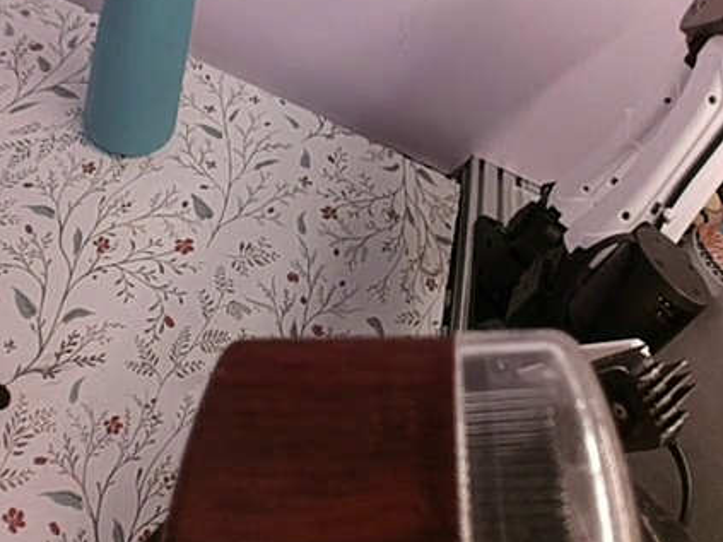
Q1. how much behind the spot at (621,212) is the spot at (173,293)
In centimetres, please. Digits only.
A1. 15.2

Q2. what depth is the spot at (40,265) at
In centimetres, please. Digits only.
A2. 44.3

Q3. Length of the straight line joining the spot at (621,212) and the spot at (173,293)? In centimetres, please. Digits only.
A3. 35.8

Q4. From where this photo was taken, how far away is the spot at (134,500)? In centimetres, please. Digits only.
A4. 37.5

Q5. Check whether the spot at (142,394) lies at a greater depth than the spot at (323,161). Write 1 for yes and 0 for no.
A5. 0

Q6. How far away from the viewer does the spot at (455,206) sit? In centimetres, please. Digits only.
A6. 69.5

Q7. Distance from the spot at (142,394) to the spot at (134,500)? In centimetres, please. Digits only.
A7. 8.3

